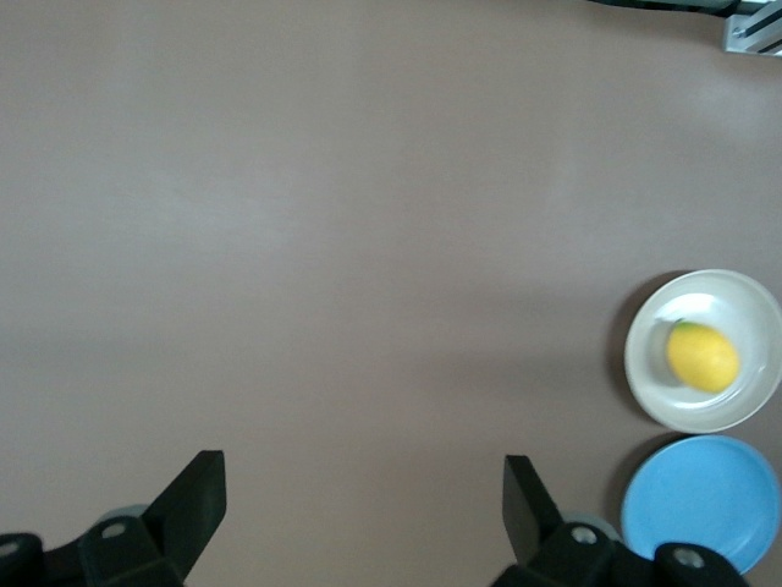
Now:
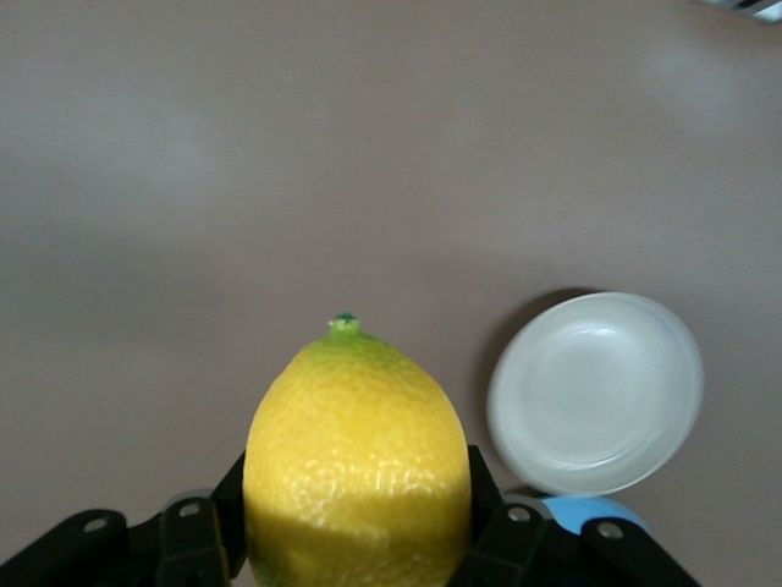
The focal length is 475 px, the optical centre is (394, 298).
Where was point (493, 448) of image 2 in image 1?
[629, 403]
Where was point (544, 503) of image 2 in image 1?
[678, 441]
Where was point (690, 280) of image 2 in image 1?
[762, 252]
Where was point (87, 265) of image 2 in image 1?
[321, 306]
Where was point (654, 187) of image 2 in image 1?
[720, 188]
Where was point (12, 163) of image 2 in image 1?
[268, 242]
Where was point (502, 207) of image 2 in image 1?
[609, 220]
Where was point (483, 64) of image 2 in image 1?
[581, 122]
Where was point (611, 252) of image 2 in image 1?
[696, 240]
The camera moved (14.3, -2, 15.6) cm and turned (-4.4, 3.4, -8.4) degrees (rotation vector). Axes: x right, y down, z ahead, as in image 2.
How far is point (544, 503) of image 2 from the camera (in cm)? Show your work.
Match in image 1: (678, 441)
Lens distortion: small
With the camera's turn undone = (678, 441) rotated by (4.4, -3.4, 8.4) degrees = (616, 434)
Shift in x = 616 - 544 = 72 px
Pixels from centre = 616 - 394 = 222 px
Depth = (focal length * move right - pixels from centre * move ahead) / shift = (475 * 14.3 - 222 * 15.6) / 72 = (6792.5 - 3463.2) / 72 = 3329.3 / 72 = 46.2 cm
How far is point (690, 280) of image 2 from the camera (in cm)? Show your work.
Match in image 1: (762, 252)
Lens distortion: small
With the camera's turn undone = (762, 252) rotated by (4.4, -3.4, 8.4) degrees = (726, 268)
Shift in x = 726 - 690 = 36 px
Pixels from centre = 726 - 394 = 332 px
Depth = (focal length * move right - pixels from centre * move ahead) / shift = (475 * 14.3 - 332 * 15.6) / 36 = (6792.5 - 5179.2) / 36 = 1613.3 / 36 = 44.8 cm
